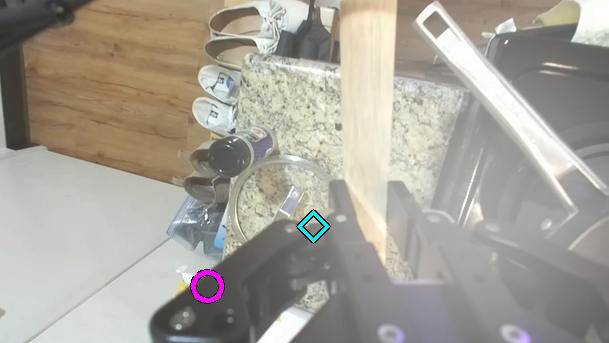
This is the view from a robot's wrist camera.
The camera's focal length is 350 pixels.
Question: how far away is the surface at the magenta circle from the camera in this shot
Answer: The surface at the magenta circle sits about 9.2 centimeters away.

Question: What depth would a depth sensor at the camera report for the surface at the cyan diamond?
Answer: It's about 13.0 centimeters away.

